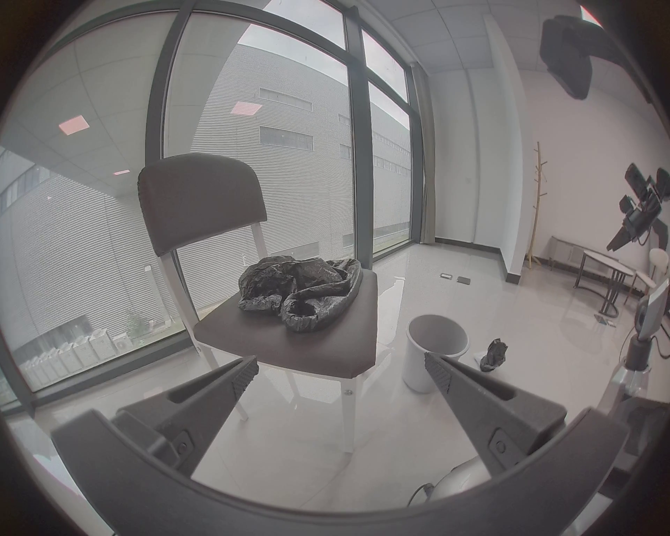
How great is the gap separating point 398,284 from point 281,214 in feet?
3.45

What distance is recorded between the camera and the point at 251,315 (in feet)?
1.06

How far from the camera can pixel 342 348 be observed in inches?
9.94

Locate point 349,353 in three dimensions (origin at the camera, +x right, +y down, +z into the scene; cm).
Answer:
(2.2, 12.2, 24.6)

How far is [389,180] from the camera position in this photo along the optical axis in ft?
6.53

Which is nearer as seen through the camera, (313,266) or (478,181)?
(313,266)

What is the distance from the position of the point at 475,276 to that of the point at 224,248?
2085mm

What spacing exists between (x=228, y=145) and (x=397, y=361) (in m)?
1.39

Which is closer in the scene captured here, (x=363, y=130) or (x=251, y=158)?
(x=251, y=158)

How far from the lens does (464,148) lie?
2.02 m

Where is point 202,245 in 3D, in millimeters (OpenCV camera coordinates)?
(-699, -123, 827)

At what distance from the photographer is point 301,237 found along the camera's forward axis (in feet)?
4.27

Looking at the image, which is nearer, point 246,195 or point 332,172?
point 246,195

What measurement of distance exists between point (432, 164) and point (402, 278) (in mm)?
2003

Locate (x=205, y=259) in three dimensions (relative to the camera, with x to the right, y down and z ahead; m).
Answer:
(-0.697, -0.048, 0.854)

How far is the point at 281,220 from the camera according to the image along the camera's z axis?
1150 millimetres

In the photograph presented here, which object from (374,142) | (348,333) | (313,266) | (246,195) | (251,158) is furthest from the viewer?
(374,142)

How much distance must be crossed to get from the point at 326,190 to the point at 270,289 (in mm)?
1204

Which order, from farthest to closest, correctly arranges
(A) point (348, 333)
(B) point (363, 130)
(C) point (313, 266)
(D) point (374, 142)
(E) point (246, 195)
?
1. (D) point (374, 142)
2. (B) point (363, 130)
3. (E) point (246, 195)
4. (C) point (313, 266)
5. (A) point (348, 333)

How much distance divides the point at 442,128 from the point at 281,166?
276.6 centimetres

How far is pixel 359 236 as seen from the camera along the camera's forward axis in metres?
1.71

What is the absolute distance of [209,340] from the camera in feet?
0.94

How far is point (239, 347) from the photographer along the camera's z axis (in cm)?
26.9
